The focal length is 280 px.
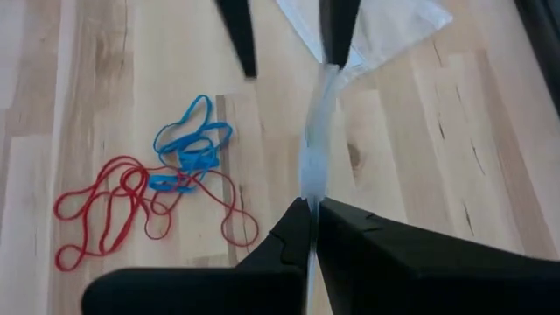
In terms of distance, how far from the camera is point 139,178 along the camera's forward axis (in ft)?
0.936

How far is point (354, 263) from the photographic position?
0.197ft

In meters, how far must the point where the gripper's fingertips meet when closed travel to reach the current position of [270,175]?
0.178

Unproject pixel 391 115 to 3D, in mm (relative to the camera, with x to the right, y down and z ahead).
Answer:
(117, -46, 299)

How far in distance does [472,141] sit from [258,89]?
0.758ft

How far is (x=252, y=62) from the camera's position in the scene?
7.8cm

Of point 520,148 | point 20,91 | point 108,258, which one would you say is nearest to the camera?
point 108,258

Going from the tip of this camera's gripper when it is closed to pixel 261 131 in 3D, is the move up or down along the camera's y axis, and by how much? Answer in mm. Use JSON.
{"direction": "up", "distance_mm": 47}

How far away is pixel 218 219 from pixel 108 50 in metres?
0.234

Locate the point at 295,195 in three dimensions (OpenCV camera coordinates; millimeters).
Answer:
(14, 36, 281)

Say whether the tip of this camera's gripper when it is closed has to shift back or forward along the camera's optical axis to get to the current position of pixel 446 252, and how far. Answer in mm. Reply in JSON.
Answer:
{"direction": "back", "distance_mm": 57}

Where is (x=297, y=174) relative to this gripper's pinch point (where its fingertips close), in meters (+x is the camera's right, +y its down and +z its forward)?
(0.006, -0.003, 0.177)

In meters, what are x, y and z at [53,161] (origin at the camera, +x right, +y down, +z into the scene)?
(-0.237, 0.002, 0.292)

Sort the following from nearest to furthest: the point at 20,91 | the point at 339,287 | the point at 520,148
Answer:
the point at 339,287 → the point at 520,148 → the point at 20,91

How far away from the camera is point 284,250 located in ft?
0.212

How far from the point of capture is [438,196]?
10.95 inches

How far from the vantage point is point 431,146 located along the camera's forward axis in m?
0.290

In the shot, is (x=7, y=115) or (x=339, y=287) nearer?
(x=339, y=287)

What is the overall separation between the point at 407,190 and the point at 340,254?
0.243 meters

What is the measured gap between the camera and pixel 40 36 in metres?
0.329

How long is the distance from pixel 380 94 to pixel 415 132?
0.055m

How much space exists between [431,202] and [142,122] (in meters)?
0.309

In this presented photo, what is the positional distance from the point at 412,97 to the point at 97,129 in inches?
13.35

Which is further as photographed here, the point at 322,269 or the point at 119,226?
the point at 119,226

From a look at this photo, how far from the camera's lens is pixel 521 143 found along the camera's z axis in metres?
0.290

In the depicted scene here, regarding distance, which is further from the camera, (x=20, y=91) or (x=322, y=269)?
(x=20, y=91)

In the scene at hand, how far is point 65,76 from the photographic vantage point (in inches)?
12.41
